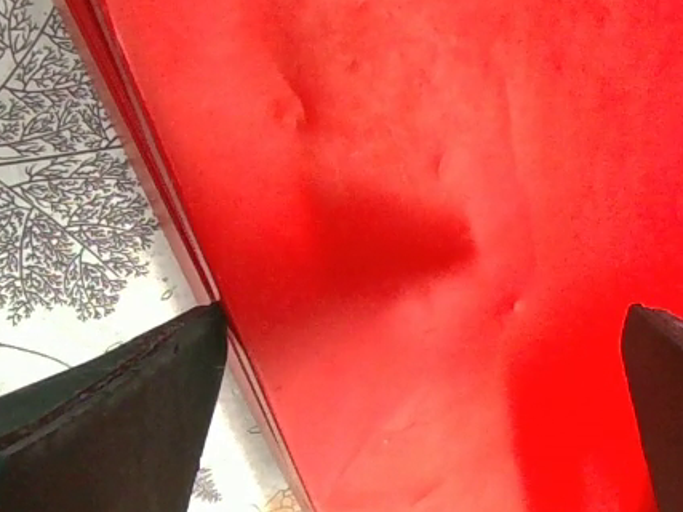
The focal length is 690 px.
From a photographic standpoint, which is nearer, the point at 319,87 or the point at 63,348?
the point at 319,87

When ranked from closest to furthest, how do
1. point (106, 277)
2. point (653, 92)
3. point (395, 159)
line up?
1. point (395, 159)
2. point (653, 92)
3. point (106, 277)

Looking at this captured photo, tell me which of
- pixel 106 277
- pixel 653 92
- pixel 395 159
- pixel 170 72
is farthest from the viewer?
pixel 106 277

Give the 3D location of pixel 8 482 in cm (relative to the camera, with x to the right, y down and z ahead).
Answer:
(-3.4, 2.3, 7.7)

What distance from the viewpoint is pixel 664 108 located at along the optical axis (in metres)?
0.16

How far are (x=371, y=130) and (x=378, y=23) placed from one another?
0.066 ft

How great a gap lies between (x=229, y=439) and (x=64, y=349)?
6.2cm

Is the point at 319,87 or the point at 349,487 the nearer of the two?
the point at 319,87

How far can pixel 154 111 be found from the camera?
0.12m

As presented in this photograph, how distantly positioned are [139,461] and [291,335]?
0.04 meters

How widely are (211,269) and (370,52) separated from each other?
5.1 centimetres

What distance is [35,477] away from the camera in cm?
8.2

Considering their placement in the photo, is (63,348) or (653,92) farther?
(63,348)

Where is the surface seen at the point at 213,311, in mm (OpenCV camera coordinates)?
(-25, 11, 143)

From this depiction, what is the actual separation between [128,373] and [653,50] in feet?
0.44

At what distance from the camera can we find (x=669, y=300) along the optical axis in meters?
0.19

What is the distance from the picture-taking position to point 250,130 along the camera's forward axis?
0.13 meters

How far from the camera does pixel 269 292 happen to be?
139 mm

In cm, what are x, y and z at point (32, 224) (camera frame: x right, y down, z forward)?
(-8.1, -0.8, 19.5)

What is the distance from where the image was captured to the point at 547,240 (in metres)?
0.16

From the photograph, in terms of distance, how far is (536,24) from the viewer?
0.14 metres

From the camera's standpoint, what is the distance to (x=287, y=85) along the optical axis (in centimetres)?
12.6

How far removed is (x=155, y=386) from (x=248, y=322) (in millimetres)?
30
